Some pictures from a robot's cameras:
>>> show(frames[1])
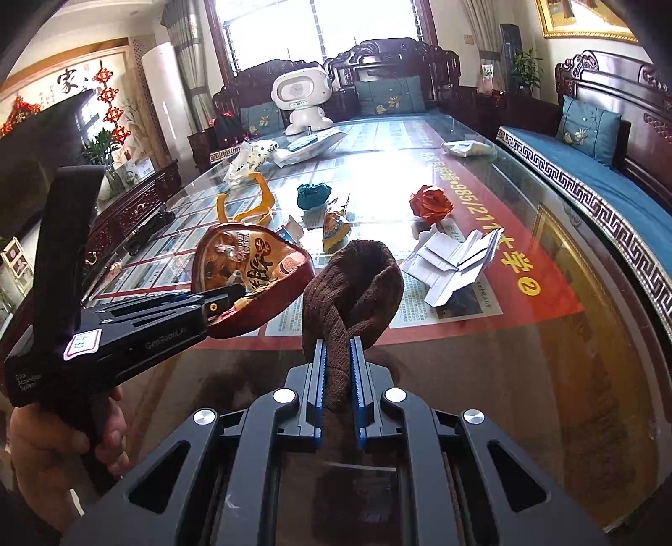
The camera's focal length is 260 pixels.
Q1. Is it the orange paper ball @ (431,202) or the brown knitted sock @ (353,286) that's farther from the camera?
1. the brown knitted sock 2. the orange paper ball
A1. 2. the orange paper ball

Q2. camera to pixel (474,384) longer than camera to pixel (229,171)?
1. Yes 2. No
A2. 2. No

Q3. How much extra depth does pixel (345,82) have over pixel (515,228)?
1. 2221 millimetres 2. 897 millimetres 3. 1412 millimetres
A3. 3. 1412 millimetres

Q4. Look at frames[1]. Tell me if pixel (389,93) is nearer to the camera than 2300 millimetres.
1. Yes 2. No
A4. 1. Yes

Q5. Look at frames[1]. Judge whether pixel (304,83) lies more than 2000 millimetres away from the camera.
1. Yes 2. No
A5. 2. No

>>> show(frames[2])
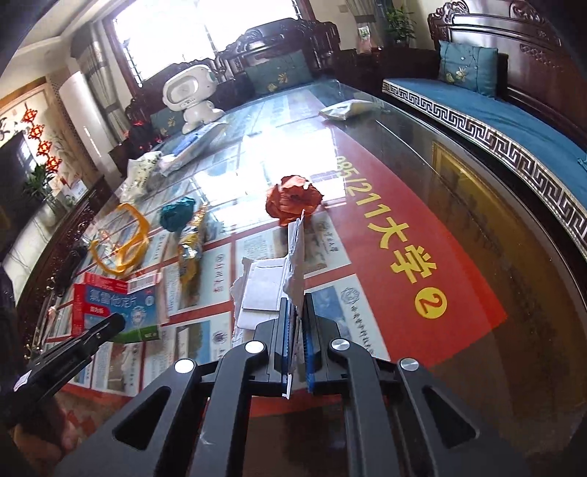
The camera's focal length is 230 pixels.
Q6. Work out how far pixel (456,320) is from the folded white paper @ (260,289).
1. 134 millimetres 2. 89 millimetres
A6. 1. 134 millimetres

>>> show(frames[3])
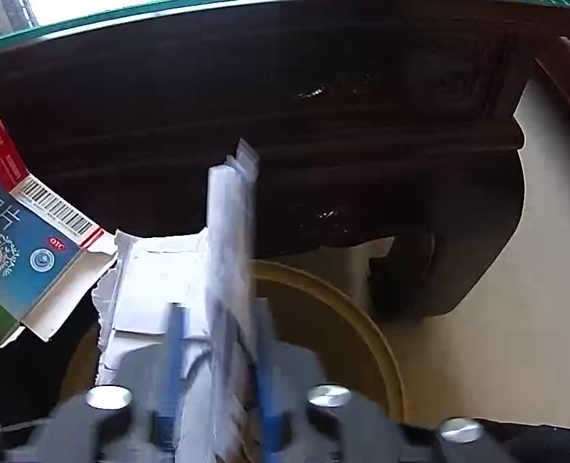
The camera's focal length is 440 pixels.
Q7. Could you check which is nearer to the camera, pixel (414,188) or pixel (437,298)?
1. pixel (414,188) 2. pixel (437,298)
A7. 1. pixel (414,188)

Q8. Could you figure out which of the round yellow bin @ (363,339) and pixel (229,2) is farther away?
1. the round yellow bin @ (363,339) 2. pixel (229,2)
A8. 1. the round yellow bin @ (363,339)

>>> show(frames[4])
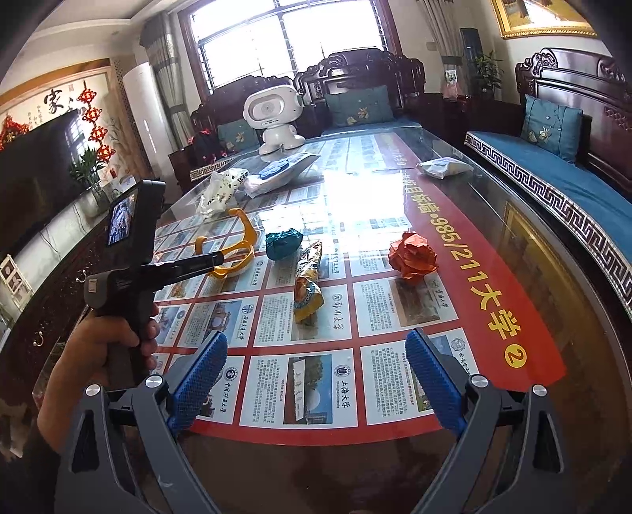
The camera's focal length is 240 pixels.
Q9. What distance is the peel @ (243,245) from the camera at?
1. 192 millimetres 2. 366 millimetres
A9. 2. 366 millimetres

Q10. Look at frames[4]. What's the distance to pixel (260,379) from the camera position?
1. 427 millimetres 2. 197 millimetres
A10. 2. 197 millimetres

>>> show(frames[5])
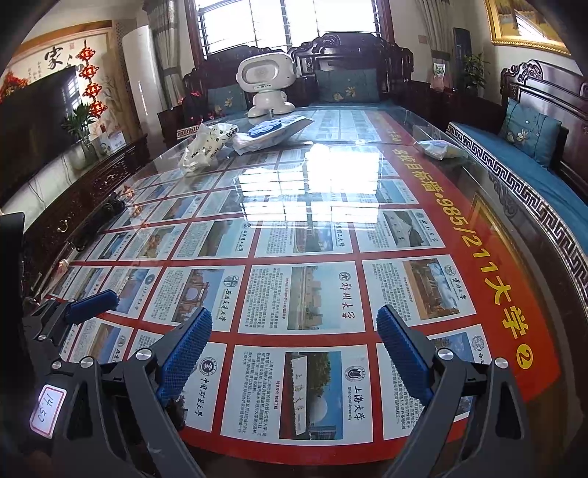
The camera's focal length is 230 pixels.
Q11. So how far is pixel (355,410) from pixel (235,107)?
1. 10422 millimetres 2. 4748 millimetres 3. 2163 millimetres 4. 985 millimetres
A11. 3. 2163 millimetres

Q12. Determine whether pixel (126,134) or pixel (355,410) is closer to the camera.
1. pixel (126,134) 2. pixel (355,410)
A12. 2. pixel (355,410)

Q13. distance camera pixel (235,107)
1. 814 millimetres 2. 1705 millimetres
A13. 2. 1705 millimetres

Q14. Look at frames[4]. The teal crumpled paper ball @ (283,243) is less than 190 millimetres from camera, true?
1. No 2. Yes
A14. 1. No

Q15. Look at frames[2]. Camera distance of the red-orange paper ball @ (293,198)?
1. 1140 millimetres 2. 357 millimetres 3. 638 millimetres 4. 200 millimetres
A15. 4. 200 millimetres

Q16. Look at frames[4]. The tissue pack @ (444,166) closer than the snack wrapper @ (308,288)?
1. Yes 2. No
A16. 2. No

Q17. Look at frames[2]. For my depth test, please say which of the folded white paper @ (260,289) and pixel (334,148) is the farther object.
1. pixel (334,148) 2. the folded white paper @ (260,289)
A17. 1. pixel (334,148)

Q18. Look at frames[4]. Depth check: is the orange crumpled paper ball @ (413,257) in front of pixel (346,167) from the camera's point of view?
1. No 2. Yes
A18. 2. Yes

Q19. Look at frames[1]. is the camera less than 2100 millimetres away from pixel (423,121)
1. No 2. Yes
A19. 2. Yes

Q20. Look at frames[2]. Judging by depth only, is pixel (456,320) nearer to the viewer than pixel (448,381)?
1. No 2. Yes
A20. 1. No

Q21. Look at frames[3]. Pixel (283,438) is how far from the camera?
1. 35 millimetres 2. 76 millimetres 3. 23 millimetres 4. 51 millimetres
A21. 2. 76 millimetres

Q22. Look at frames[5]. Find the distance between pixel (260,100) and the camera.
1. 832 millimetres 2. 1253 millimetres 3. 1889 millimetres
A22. 1. 832 millimetres

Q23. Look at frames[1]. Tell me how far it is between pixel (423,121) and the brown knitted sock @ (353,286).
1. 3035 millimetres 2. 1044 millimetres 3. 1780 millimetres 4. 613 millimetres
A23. 2. 1044 millimetres

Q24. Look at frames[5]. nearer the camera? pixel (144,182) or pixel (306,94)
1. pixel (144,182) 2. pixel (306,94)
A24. 1. pixel (144,182)

